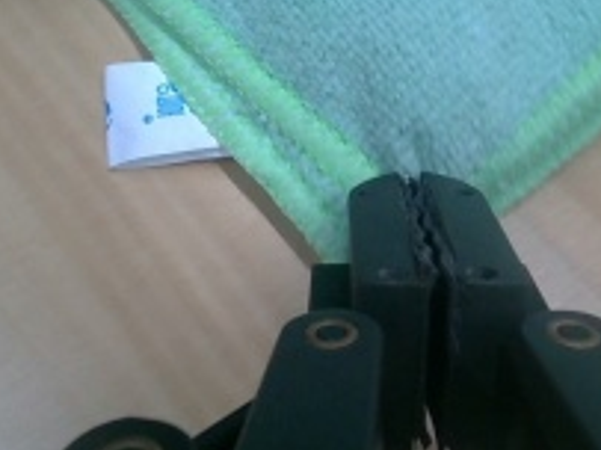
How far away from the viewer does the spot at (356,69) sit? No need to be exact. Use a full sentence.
The z-distance from the camera to the spot at (356,69) is 12 centimeters.
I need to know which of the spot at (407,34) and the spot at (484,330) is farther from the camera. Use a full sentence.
Of the spot at (407,34) and the spot at (484,330), the one sitting further away is the spot at (407,34).
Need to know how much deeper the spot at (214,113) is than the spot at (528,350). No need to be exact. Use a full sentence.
Measured from the camera, the spot at (214,113) sits behind the spot at (528,350) by 6 centimeters.
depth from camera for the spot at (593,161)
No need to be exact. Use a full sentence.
The spot at (593,161) has a depth from the camera of 12 centimeters.
